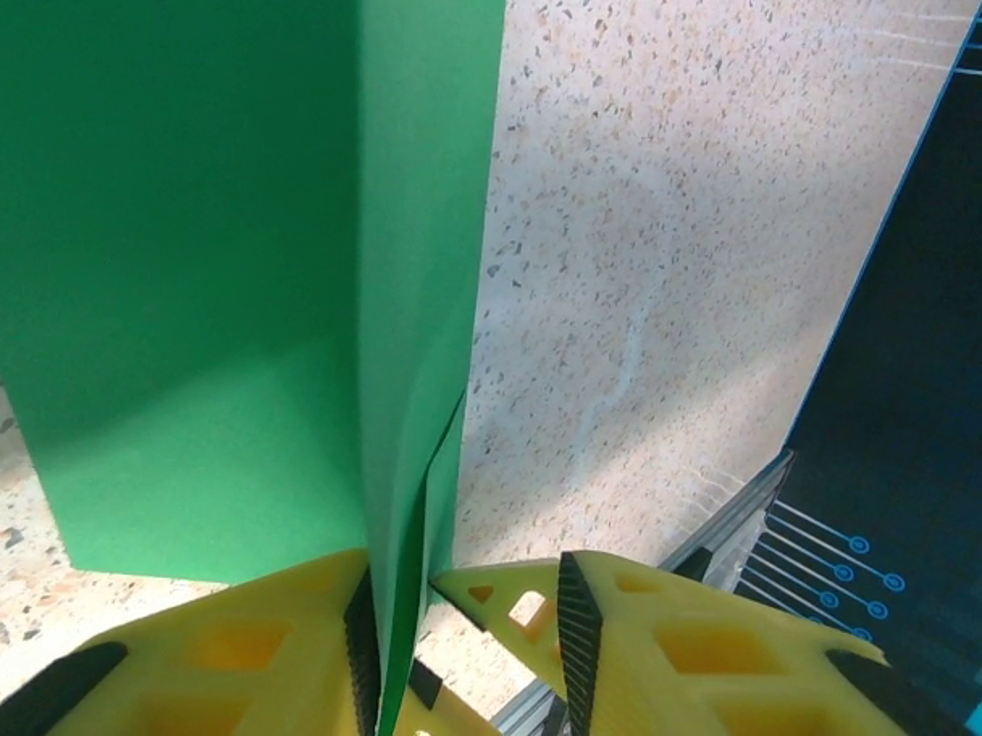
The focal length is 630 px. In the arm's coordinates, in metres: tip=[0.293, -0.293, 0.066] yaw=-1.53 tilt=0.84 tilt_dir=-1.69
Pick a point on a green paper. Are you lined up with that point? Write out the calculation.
Green paper: at (191, 252)
Spot straight below the gripper: (290, 433)
Error right in the picture: about -0.008 m
Error up in the picture: about 0.041 m
Picture right, in the arm's axes = (cos(yaw), sin(yaw)) = (cos(-1.53), sin(-1.53)) = (0.041, -0.999)
Picture up, in the arm's axes = (-sin(yaw), cos(yaw)) = (0.999, 0.041)
Move = error right * picture right + error up * picture up = -0.008 * (0.041, -0.999) + 0.041 * (0.999, 0.041) = (0.041, 0.010) m
New position = tip + move = (0.293, -0.293) + (0.041, 0.010) = (0.334, -0.283) m
Distance to move = sqrt(0.041^2 + 0.010^2) = 0.042 m
Lined up (within 0.02 m)? 0.042 >= 0.02, so no
